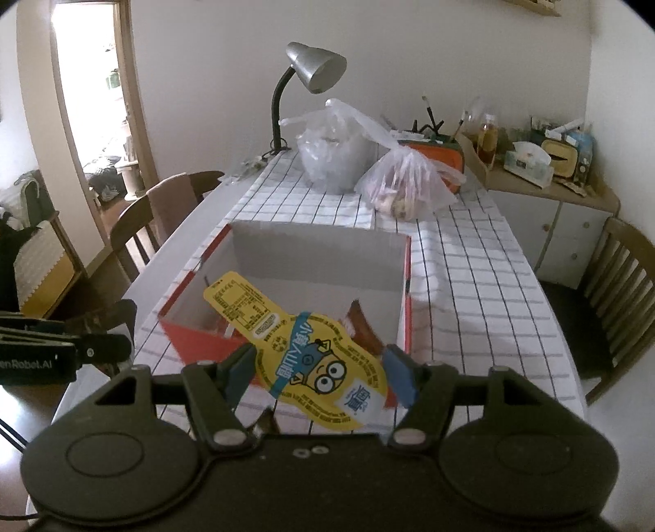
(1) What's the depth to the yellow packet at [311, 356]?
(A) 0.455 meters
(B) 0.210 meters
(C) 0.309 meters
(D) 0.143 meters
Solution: D
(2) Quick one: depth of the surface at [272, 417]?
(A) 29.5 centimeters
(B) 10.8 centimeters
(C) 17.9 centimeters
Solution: A
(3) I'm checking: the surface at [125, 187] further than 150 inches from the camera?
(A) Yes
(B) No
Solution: B
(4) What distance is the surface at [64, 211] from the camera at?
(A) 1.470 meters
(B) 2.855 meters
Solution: A
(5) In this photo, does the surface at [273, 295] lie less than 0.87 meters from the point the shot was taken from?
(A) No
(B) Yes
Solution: B
